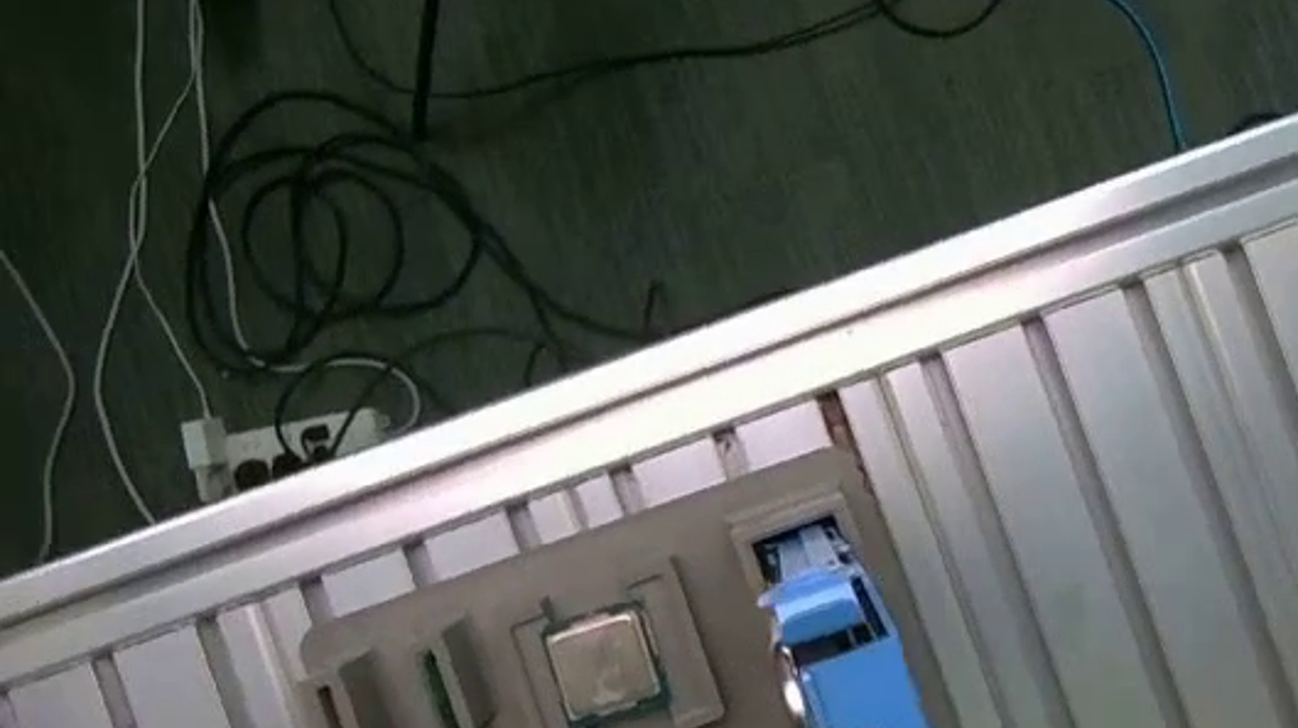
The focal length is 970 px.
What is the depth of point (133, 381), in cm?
120.6
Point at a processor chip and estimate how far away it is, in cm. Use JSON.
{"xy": [602, 658], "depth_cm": 33.1}
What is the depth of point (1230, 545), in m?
0.356
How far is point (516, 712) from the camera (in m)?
0.339
